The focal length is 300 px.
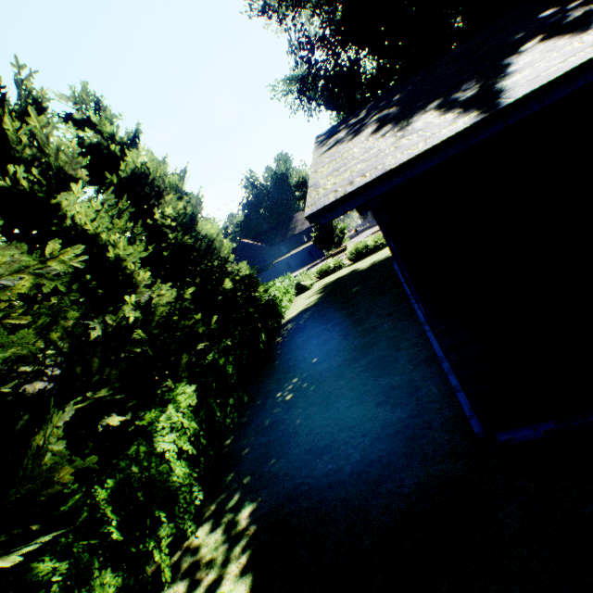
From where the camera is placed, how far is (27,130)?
24.8 feet

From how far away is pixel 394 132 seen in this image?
9.78 feet

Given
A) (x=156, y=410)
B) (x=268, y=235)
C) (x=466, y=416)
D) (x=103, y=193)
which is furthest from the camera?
(x=268, y=235)

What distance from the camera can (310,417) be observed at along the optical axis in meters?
6.59

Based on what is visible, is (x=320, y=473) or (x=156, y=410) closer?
(x=320, y=473)

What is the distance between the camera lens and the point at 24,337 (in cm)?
324

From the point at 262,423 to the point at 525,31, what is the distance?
27.0 feet

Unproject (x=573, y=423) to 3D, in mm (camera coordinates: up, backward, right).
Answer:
(-1469, -3420, 3190)

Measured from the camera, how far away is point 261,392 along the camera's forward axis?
9.32 m

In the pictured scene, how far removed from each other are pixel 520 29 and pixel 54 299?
9.45 meters

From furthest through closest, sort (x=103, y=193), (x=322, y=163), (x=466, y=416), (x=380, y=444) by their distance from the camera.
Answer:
(x=103, y=193) → (x=380, y=444) → (x=466, y=416) → (x=322, y=163)

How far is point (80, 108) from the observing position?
12.9 m

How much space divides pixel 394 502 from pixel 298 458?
6.97ft

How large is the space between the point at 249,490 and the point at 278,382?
13.8ft

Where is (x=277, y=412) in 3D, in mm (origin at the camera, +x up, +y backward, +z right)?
(-2963, -7555, -484)

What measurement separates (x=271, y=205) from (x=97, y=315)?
68.2 metres

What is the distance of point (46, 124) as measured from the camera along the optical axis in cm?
893

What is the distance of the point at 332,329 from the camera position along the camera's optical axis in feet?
39.1

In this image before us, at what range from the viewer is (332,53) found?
1978 centimetres

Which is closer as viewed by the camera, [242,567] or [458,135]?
[458,135]

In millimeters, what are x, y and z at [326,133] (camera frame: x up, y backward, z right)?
(3974, -7246, 736)

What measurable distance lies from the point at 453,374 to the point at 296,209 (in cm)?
7625

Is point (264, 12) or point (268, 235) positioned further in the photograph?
point (268, 235)
